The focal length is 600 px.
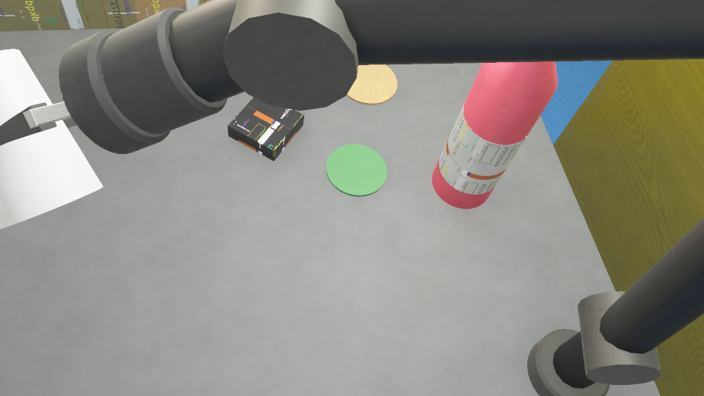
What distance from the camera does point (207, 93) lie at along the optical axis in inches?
13.88

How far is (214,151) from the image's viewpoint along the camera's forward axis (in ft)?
2.806

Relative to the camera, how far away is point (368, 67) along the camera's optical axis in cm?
97.4

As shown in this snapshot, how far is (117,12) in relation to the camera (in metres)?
1.259

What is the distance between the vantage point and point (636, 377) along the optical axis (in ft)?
2.043

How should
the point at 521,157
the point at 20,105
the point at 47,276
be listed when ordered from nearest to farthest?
the point at 20,105, the point at 47,276, the point at 521,157

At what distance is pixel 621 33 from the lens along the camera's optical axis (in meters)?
0.282

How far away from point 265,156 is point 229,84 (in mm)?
517

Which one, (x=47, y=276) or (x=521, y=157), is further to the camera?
(x=521, y=157)

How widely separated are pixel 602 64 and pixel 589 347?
1834 millimetres

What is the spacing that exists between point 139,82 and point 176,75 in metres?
0.023

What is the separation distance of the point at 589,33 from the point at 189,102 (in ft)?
0.711

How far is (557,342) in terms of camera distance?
738mm

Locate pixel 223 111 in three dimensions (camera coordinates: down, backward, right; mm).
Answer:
(-128, -894, -190)

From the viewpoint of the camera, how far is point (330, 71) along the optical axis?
32.1cm

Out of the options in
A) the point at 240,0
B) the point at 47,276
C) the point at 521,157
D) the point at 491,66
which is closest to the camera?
the point at 240,0

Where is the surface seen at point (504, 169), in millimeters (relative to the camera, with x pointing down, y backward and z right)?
(-38, -797, 202)

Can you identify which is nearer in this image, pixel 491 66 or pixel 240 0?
pixel 240 0

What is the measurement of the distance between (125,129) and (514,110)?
452mm

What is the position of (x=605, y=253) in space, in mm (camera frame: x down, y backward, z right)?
(124, -1358, 569)

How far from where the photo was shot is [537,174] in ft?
2.998

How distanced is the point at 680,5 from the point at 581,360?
1.594 feet

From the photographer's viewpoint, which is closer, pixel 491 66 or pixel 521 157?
pixel 491 66
